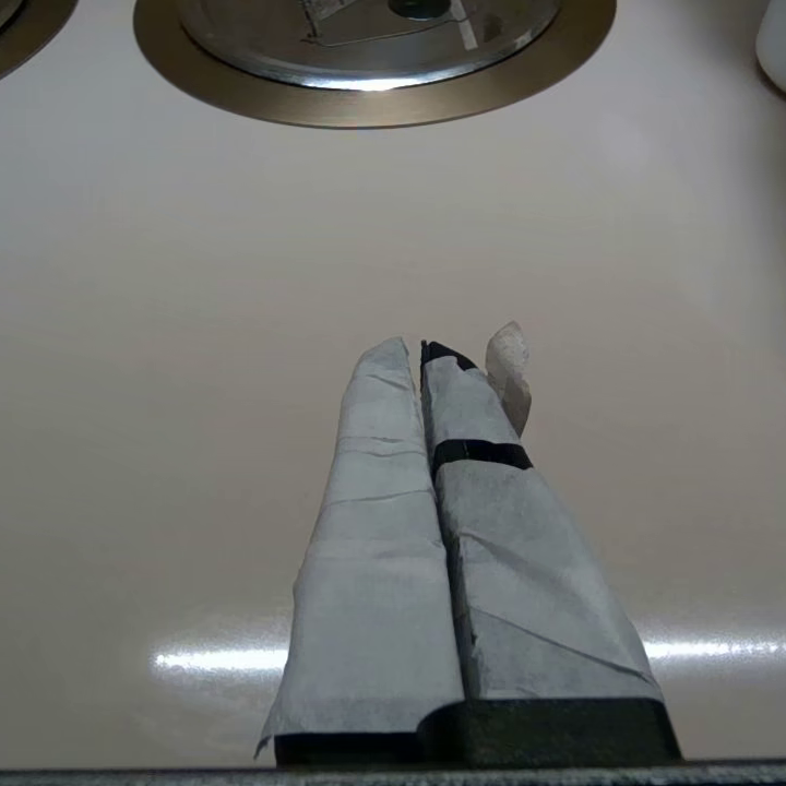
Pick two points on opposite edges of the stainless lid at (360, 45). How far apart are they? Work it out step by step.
Physical span ~ 19.4 cm
Edges: (200, 45), (526, 45)
Span in the image = 526 - 200 = 326 px
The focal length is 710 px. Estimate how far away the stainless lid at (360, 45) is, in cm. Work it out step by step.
Depth = focal length * physical span / span in the image = 710 * 19.4 / 326 = 42.3 cm
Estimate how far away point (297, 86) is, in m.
0.40
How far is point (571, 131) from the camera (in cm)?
37.0
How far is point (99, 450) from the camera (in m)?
0.26
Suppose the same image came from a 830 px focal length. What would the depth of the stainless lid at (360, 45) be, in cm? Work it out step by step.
Depth = focal length * physical span / span in the image = 830 * 19.4 / 326 = 49.4 cm
